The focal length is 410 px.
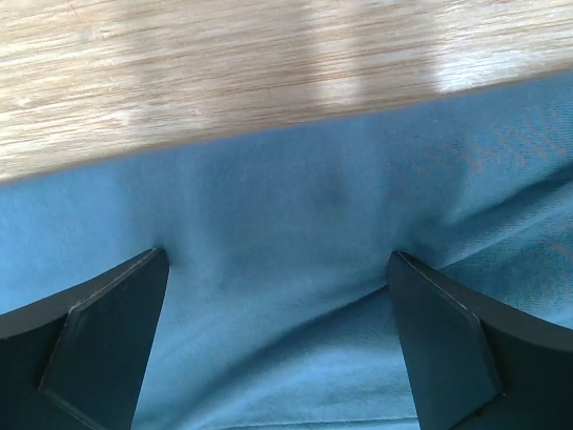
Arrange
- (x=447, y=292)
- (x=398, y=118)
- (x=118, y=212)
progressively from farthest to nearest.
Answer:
(x=118, y=212)
(x=398, y=118)
(x=447, y=292)

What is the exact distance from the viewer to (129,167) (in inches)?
6.00

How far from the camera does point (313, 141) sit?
14.0cm

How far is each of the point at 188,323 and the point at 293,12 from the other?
125 millimetres

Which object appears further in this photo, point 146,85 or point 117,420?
point 146,85

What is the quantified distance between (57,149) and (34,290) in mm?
68

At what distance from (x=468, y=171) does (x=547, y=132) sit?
2.6 centimetres

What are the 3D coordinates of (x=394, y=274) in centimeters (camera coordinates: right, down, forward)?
(3.8, 2.1, 14.4)

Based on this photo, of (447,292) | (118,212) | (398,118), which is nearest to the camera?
(447,292)

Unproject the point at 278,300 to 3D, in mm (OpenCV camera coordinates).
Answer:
(-3, 33, 162)

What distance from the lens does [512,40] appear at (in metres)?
0.12

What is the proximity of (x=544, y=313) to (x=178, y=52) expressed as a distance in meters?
0.16

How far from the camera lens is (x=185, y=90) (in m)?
0.14

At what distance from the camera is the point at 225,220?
154 millimetres

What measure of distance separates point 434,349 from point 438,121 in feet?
0.23

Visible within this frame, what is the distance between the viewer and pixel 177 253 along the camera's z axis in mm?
161

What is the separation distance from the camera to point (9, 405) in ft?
0.22

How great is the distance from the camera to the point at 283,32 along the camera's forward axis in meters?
0.13

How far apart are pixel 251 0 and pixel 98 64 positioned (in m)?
0.06

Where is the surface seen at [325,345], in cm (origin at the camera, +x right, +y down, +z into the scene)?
(1.5, 5.2, 16.4)

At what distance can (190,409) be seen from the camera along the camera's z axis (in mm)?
192

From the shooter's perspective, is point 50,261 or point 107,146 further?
point 50,261

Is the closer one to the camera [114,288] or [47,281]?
[114,288]
